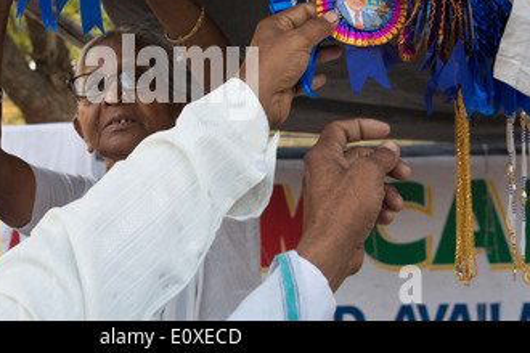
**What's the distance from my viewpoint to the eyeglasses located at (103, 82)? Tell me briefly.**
Estimated at 1.8 m.

